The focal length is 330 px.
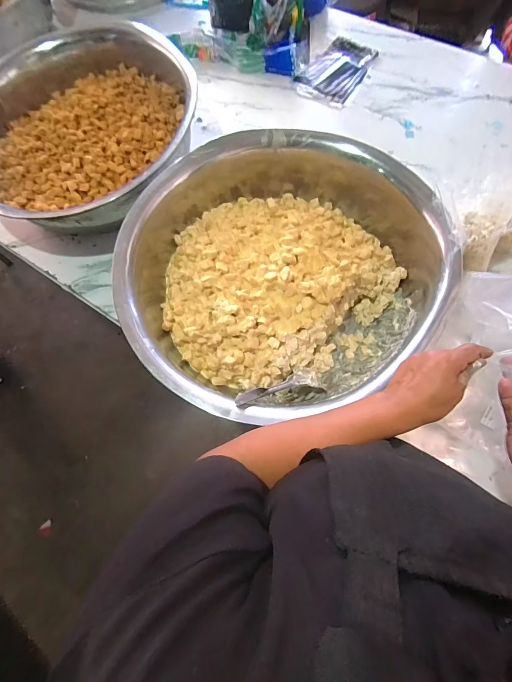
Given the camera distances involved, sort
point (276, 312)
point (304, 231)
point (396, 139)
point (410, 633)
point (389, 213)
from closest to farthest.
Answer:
point (410, 633)
point (276, 312)
point (304, 231)
point (389, 213)
point (396, 139)

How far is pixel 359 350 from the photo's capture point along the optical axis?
2.087ft

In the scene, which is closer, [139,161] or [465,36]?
[139,161]

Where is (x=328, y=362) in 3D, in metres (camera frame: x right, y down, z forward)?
(0.138, 0.040, 0.634)

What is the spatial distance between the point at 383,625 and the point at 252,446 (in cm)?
19.3

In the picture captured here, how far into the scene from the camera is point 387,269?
0.638 m

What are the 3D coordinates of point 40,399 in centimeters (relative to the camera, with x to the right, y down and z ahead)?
(-93.1, 25.2, 144.5)

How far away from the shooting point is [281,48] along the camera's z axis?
3.120ft

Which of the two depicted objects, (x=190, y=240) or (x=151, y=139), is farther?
(x=151, y=139)

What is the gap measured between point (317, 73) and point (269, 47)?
6.55 inches

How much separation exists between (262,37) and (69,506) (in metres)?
1.692

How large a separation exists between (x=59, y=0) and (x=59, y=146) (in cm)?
82.4

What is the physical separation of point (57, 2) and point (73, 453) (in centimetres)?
160.3

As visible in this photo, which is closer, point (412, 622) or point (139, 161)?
point (412, 622)

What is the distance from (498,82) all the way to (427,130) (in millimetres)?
269

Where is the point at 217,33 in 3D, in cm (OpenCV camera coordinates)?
(-12.0, -96.5, 104.8)

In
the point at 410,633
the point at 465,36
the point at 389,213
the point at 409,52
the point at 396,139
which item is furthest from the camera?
the point at 465,36

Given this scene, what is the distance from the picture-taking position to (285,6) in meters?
0.983

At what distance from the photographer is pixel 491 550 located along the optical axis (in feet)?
0.675

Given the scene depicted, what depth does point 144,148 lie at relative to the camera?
0.753 m

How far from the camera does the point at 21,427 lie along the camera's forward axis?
1387 millimetres

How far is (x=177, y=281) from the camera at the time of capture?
24.91 inches

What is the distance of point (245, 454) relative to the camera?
32.6cm
